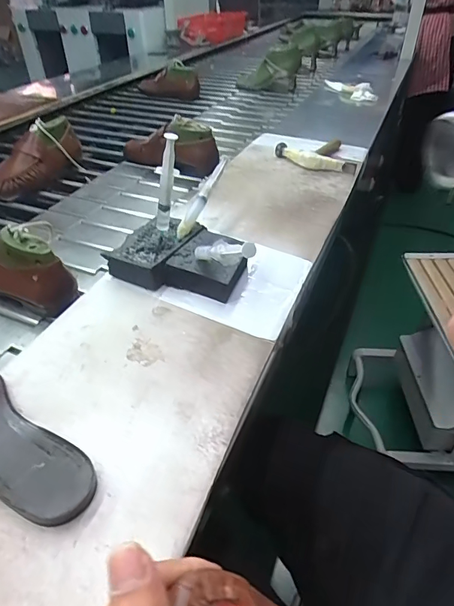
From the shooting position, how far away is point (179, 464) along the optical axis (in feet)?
1.177

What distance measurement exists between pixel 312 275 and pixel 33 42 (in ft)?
8.507

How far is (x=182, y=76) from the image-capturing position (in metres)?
1.446

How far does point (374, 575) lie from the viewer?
426 millimetres

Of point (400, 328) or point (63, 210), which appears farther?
point (400, 328)

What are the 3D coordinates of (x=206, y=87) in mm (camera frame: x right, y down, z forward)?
(-78, -834, 1626)

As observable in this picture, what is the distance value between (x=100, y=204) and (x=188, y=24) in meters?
1.853

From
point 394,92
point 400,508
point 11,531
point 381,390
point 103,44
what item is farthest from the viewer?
point 103,44

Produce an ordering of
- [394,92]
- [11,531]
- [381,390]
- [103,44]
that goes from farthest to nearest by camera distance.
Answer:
[103,44] → [394,92] → [381,390] → [11,531]

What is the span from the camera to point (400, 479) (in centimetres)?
50.1

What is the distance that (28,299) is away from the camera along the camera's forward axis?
57.4 cm

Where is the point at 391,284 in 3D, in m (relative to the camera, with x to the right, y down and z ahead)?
(0.537, -0.062, 1.373)

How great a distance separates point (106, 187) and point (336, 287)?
2.566 ft

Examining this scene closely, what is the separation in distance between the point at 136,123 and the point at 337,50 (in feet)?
4.607

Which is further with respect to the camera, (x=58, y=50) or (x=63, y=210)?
(x=58, y=50)

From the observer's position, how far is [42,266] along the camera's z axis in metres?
0.545

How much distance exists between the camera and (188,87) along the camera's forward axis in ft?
4.780

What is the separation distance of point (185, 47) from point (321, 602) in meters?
2.442

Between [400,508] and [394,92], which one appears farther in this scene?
[394,92]

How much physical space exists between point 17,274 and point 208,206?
30.4 cm

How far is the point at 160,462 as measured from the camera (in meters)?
0.360

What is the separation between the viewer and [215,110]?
1396mm

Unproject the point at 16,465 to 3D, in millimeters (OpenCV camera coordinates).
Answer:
(-173, 133, 345)
